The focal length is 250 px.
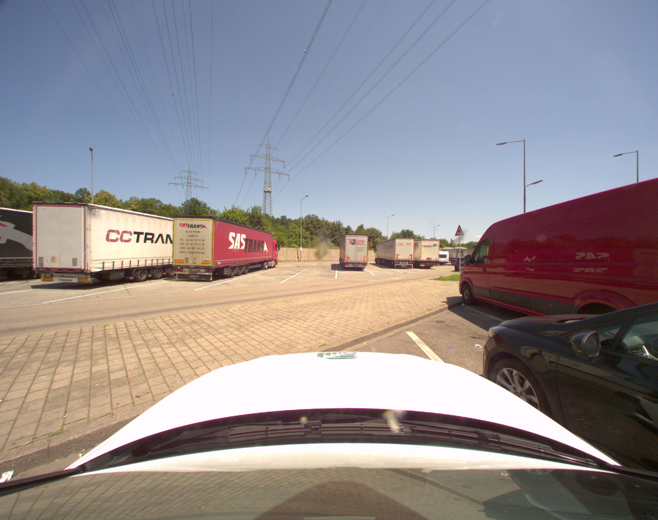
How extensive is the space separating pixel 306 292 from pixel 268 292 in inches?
73.0

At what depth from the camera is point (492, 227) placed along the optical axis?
22.3 feet

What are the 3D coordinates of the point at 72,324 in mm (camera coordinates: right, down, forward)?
(-6004, 1491, 5653)

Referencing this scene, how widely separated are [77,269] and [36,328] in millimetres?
8322

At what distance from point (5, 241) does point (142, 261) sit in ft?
21.5

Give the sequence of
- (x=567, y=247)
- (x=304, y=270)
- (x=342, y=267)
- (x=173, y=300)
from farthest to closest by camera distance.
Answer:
1. (x=342, y=267)
2. (x=304, y=270)
3. (x=173, y=300)
4. (x=567, y=247)

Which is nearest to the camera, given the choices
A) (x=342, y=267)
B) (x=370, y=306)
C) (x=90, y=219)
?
(x=370, y=306)

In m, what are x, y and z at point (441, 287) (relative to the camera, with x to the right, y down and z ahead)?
(5.07, 1.35, 11.57)

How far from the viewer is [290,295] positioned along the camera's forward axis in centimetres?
978

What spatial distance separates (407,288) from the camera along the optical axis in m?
11.1

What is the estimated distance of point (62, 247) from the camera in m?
11.5

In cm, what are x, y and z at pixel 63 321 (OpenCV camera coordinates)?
(-661, 151, 601)

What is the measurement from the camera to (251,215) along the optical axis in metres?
45.5

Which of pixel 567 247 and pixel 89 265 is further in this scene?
pixel 89 265

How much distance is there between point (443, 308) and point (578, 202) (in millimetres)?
4021

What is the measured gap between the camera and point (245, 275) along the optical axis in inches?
782

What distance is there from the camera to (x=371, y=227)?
7345cm

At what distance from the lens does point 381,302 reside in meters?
7.86

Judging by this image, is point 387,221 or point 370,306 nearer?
point 370,306

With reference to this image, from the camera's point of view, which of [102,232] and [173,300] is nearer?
[173,300]

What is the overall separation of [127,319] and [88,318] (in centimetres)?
188

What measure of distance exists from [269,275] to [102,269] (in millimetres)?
10006

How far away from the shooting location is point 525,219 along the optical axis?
5.45 m
